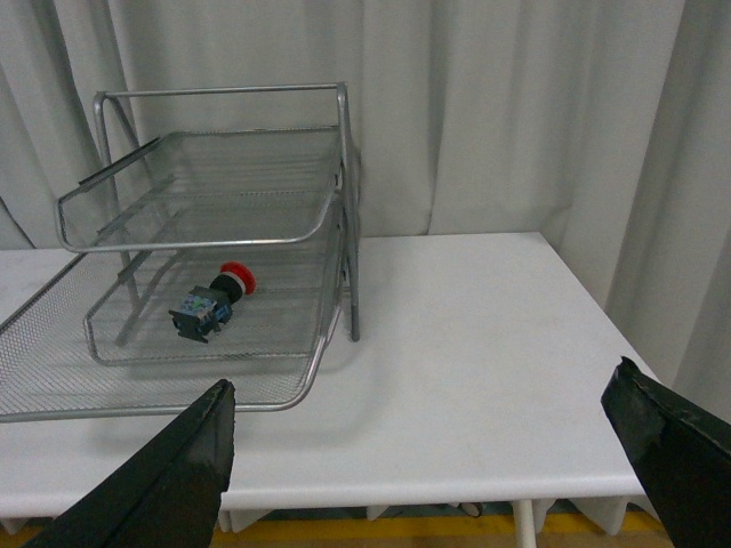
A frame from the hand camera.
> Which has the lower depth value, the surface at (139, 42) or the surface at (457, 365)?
surface at (457, 365)
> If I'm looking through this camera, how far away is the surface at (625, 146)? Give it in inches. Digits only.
24.2
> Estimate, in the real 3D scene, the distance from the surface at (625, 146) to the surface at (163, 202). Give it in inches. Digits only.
25.5
